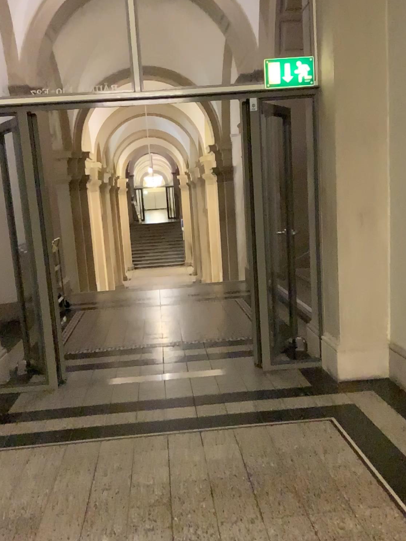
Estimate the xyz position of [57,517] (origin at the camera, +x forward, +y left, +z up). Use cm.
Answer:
(265, 67, -115)

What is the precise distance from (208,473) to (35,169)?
2663 millimetres

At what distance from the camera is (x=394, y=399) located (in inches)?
153

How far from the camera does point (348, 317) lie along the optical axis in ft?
14.3

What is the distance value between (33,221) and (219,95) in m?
1.71

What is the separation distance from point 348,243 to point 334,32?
1.45 metres

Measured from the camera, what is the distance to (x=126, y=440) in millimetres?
3482

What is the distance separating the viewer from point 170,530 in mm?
2486

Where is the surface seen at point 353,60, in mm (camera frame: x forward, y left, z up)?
(4060, -1030, 1437)

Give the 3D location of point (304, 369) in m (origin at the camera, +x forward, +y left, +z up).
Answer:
(4.63, -0.81, -0.79)

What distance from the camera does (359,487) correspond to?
2763mm

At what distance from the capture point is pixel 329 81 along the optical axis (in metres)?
4.08

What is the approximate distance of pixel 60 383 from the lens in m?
4.63

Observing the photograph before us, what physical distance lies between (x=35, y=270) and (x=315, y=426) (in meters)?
2.38

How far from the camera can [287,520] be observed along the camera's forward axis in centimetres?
252

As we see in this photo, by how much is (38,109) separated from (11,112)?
0.20 m

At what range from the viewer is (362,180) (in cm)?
418

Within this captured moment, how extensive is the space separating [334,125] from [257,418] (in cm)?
209
